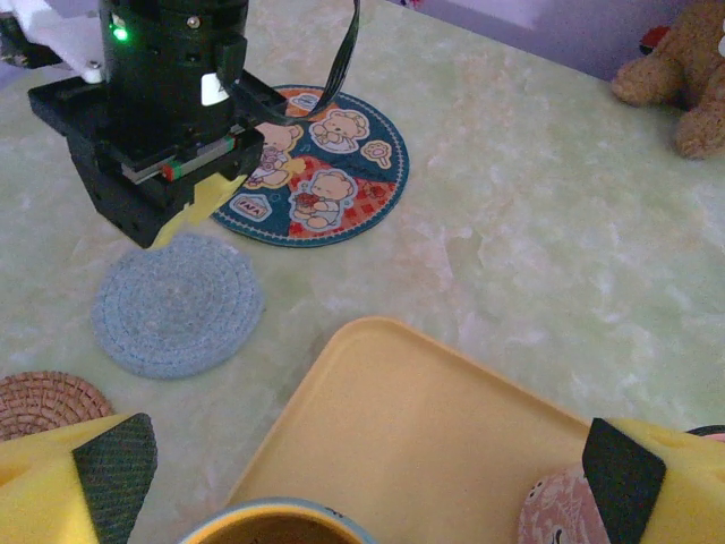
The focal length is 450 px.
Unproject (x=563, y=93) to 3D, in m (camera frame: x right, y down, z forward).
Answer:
(0.204, -0.181, 0.449)

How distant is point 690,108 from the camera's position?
0.434 m

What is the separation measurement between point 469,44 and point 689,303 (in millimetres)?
334

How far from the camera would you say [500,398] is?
0.907ft

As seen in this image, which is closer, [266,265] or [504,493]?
[504,493]

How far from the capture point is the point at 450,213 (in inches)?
14.03

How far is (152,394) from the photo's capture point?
26.6 centimetres

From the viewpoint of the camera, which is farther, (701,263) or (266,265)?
(701,263)

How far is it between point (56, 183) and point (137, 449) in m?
0.332

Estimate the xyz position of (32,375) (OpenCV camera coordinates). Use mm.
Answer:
(-196, 62, 262)

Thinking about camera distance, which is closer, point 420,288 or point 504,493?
point 504,493

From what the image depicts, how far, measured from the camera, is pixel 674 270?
1.132 feet

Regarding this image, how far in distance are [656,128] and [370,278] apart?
33.6cm

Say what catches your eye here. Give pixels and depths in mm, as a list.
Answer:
- pink cup (556, 517): 197 mm
- blue-rimmed cup (272, 523): 146 mm

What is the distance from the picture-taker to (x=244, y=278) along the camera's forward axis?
0.308m

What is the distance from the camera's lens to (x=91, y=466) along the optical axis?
0.249ft

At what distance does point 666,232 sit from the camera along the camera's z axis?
364mm

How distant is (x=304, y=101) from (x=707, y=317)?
37.1cm
